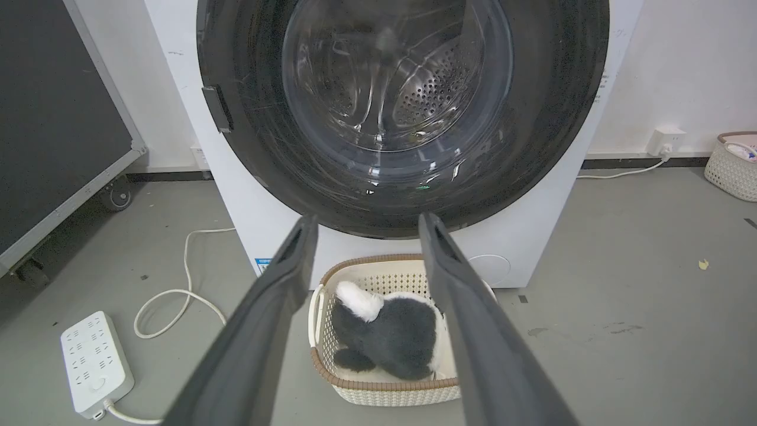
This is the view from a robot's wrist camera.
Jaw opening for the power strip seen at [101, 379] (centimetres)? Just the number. 11.3
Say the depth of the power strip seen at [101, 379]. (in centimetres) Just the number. 53.3
